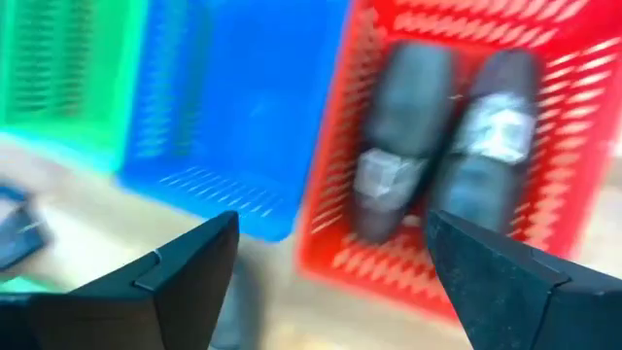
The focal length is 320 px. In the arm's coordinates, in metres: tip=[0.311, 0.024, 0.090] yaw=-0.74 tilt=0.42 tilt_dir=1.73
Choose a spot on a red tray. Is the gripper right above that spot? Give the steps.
Red tray: at (573, 87)
Spot straight below the gripper: (369, 195)
Gap right in the picture ≈ 0.090 m
Gap up in the picture ≈ 0.054 m
Picture right, in the arm's axes = (cos(yaw), sin(yaw)) = (cos(-0.74), sin(-0.74)) = (0.738, -0.674)
Picture up, in the arm's axes = (-sin(yaw), cos(yaw)) = (0.674, 0.738)
Move = gap right × picture right + gap up × picture up = 0.090 × (0.738, -0.674) + 0.054 × (0.674, 0.738) = (0.103, -0.021) m
Goal = tip + move = (0.311, 0.024) + (0.103, -0.021) = (0.414, 0.003) m
Distance to move = √(0.103² + (-0.021)²) = 0.105 m
Lined up (within 0.02 m)? 0.105 ≥ 0.02, so no
